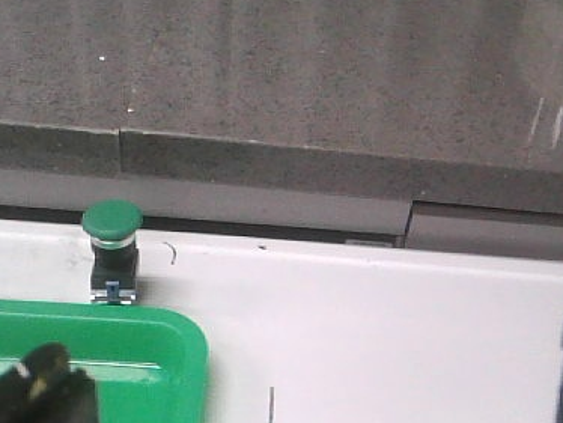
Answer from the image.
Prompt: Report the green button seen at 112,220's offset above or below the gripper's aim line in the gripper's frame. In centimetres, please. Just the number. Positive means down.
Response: 11.8

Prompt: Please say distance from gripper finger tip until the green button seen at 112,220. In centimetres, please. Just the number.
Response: 39.0

